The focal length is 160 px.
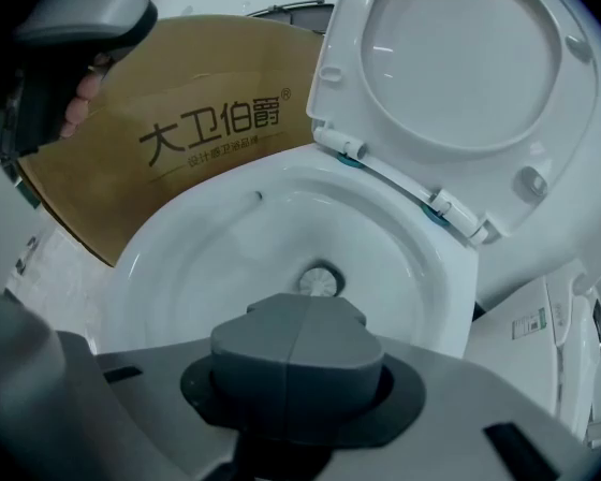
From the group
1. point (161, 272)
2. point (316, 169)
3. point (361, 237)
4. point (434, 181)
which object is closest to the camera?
point (161, 272)

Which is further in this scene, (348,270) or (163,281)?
(348,270)

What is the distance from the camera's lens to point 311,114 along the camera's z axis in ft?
0.776

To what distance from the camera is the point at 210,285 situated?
0.687 ft

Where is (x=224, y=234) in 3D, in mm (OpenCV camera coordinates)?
(-112, -9, 229)

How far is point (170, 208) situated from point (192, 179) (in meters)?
0.221

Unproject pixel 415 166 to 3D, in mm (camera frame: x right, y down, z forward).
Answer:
(159, -105, 186)

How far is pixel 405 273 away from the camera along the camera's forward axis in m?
0.220

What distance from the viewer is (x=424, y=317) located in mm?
144

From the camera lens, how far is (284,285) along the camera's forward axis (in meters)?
0.309

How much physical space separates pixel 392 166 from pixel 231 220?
0.255 metres

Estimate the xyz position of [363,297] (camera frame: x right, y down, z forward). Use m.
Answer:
(0.113, 0.103, 0.269)

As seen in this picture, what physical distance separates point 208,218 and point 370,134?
0.259m

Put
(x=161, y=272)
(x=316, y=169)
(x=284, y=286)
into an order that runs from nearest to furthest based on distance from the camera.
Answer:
(x=161, y=272) → (x=316, y=169) → (x=284, y=286)

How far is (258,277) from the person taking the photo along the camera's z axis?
27.2 centimetres

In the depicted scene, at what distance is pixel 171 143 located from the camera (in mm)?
252

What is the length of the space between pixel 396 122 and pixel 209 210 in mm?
267

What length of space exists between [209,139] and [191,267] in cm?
29.3

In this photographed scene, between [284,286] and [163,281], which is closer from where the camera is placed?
[163,281]

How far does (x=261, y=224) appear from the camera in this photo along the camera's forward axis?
0.266 meters

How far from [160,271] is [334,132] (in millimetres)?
311

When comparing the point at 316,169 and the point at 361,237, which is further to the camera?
the point at 361,237

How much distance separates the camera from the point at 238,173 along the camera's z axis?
0.729 ft
